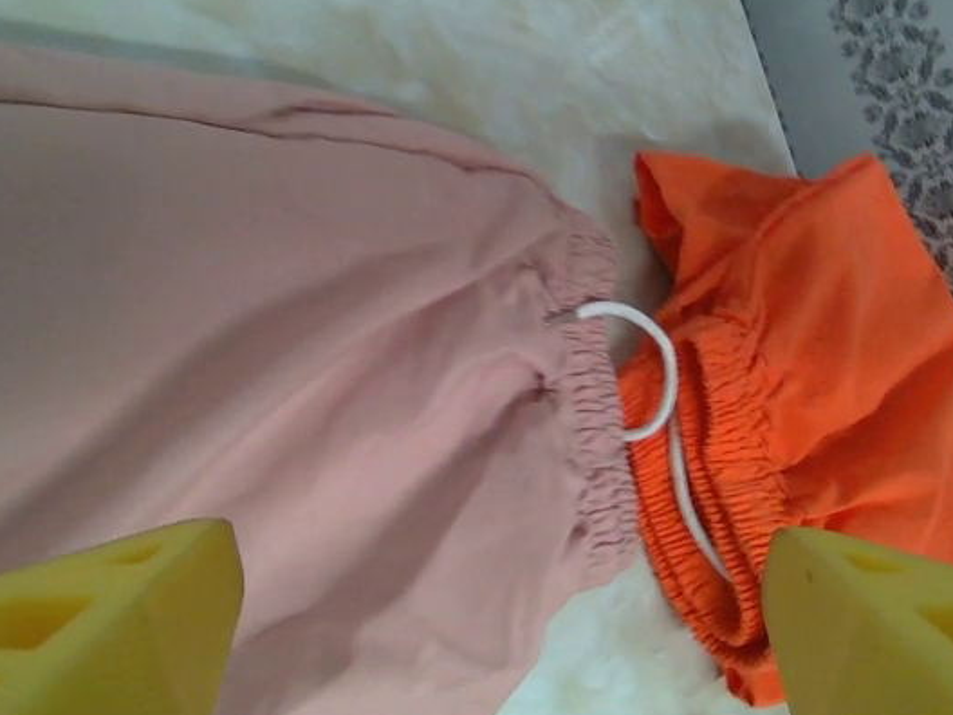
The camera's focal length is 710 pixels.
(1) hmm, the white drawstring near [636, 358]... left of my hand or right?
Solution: Right.
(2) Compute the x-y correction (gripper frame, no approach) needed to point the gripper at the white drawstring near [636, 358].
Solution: 6.6 cm to the right and 10.8 cm down.
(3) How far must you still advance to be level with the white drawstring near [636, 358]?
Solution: 23.5 cm.
